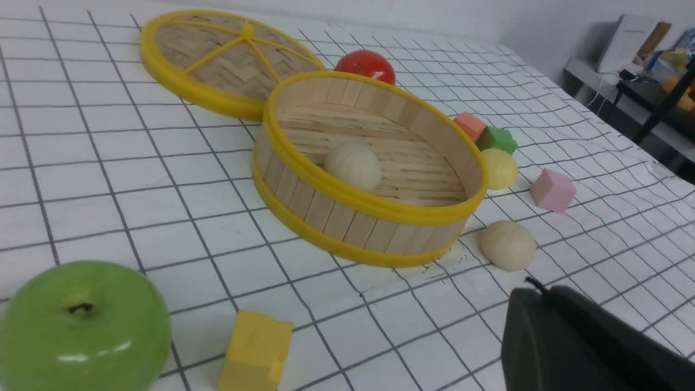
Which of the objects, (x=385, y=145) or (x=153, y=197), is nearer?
(x=153, y=197)

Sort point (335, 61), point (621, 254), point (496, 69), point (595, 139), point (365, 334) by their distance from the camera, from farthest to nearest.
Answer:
1. point (496, 69)
2. point (595, 139)
3. point (335, 61)
4. point (621, 254)
5. point (365, 334)

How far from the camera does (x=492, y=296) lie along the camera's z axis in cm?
44.8

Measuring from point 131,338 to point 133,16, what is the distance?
0.482 metres

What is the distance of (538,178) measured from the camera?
59.5 centimetres

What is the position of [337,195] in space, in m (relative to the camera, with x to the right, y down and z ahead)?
(-0.010, -0.005, 0.378)

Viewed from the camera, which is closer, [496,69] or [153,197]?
[153,197]

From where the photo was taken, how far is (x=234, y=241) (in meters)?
0.380

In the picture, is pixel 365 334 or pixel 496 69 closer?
pixel 365 334

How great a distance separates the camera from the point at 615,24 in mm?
1214

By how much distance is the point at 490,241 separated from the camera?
1.538ft

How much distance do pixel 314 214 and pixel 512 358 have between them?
0.295 meters

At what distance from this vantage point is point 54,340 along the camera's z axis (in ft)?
0.708

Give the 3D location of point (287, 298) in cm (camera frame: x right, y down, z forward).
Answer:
(-4.5, 7.1, 35.8)

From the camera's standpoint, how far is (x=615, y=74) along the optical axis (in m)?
1.280

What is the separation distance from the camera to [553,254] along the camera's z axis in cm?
52.4

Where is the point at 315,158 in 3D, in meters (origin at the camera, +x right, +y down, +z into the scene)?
(-0.031, -0.039, 0.446)

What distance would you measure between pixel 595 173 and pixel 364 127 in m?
0.398

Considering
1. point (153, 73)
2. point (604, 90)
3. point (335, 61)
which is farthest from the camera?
point (604, 90)

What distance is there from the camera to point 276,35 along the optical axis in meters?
0.611

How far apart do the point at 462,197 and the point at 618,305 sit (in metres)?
0.189

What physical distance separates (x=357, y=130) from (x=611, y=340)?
0.440 metres

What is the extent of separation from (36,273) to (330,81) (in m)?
0.319
